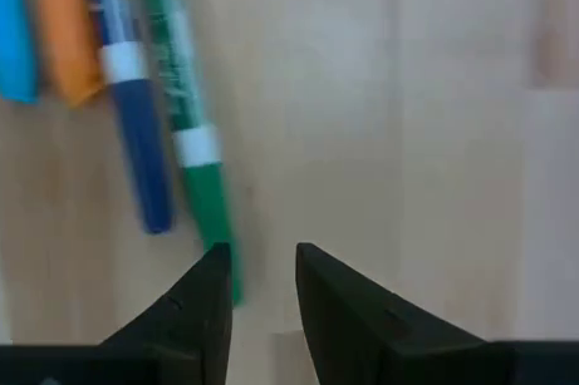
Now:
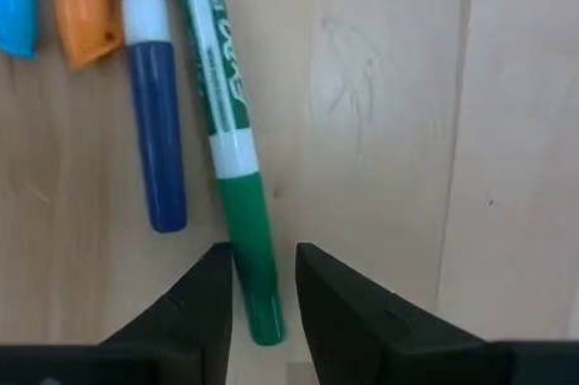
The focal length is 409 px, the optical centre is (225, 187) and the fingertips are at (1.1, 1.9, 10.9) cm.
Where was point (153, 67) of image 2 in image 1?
[134, 101]
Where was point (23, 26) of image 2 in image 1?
[23, 78]
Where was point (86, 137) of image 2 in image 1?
[85, 161]
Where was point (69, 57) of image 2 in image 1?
[66, 97]
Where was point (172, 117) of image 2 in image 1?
[153, 140]
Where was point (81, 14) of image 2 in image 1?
[70, 63]
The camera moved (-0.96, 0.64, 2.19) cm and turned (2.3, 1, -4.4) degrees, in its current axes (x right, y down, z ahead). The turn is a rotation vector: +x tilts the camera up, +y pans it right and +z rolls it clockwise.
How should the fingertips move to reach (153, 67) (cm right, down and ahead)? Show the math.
Same point in image 1: (134, 101)
Lens distortion: small
With the camera's turn undone = (134, 101) rotated by (-2.3, -1, 4.4) degrees = (133, 111)
Disparity in y = 111 - 67 = 44 px
Pixels from centre = 111 - 187 = -76 px
Depth = (focal length * move down - pixels from centre * move ahead) / disparity = (409 * 0.64 - (-76) * 2.19) / 44 = (261.76 - (-166.44)) / 44 = 428.2 / 44 = 9.7 cm
Right of the camera = (x - centre x) * depth / focal length = (153 - 225) * 9.7 / 409 = -1.7 cm
Down from the camera = (y - centre y) * depth / focal length = (67 - 187) * 9.7 / 409 = -2.8 cm
From the fingertips = (right, down, depth) - fingertips = (-1.7, -2.8, 9.7) - (1.1, 1.9, 10.9) = (-2.8, -4.7, -1.2) cm
Between the fingers? no
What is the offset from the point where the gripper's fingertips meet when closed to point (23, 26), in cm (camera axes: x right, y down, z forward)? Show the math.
Same point in image 1: (23, 78)
Lens distortion: small
With the camera's turn undone = (23, 78) rotated by (-2.3, -1, 4.4) degrees = (25, 79)
Disparity in y = 79 - 26 = 53 px
Pixels from centre = 79 - 187 = -108 px
Depth = (focal length * move down - pixels from centre * move ahead) / disparity = (409 * 0.64 - (-108) * 2.19) / 53 = (261.76 - (-236.52)) / 53 = 498.28 / 53 = 9.4 cm
Right of the camera = (x - centre x) * depth / focal length = (23 - 225) * 9.4 / 409 = -4.6 cm
Down from the camera = (y - centre y) * depth / focal length = (26 - 187) * 9.4 / 409 = -3.7 cm
From the fingertips = (right, down, depth) - fingertips = (-4.6, -3.7, 9.4) - (1.1, 1.9, 10.9) = (-5.7, -5.6, -1.5) cm
Between the fingers? no
